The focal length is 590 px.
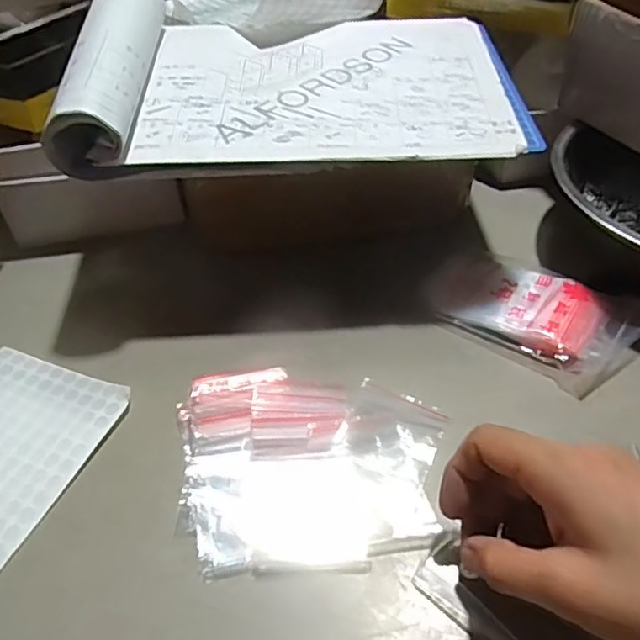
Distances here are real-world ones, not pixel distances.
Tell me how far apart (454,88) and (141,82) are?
0.232 meters

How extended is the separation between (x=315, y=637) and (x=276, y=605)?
2.5cm

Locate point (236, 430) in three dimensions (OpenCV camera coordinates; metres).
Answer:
(-0.051, 0.068, 0.360)

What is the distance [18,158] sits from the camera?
0.486 m

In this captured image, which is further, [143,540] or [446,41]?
[446,41]

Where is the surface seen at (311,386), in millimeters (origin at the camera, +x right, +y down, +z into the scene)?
(-6, 43, 385)

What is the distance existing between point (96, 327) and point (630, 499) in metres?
0.384

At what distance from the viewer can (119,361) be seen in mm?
430

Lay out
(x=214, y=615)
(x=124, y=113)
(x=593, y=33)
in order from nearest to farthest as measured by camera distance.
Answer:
(x=214, y=615)
(x=124, y=113)
(x=593, y=33)

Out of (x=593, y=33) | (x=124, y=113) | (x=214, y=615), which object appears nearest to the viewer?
(x=214, y=615)

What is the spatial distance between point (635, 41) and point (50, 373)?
49.6cm

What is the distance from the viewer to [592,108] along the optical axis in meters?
0.514

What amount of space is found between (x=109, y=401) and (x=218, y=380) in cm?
8.2

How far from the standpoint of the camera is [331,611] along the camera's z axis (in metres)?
0.301

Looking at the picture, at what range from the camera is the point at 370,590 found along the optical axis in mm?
305

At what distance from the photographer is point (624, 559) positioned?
0.730 feet

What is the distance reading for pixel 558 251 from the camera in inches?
19.82

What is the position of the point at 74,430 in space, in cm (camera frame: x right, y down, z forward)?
(-16.2, 7.3, 38.5)

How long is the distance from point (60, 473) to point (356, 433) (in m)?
0.185

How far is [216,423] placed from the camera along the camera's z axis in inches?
14.24

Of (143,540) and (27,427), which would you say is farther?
(27,427)

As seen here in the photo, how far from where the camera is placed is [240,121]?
0.418 m
